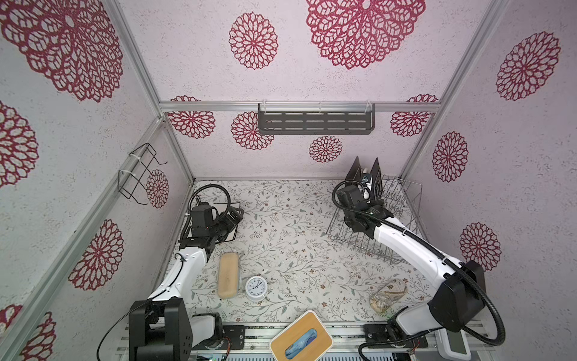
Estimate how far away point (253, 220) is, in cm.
106.9
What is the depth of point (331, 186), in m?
1.213
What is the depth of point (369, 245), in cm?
98.1
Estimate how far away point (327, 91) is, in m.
0.914
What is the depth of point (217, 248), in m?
0.969
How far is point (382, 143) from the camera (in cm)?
112.0
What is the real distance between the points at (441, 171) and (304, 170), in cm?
64.0
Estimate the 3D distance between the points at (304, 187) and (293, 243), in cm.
34.6
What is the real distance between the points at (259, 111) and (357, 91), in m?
0.410
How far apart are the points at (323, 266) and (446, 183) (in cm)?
63.6
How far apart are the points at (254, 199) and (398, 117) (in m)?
0.777
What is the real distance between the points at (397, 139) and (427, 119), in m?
0.147
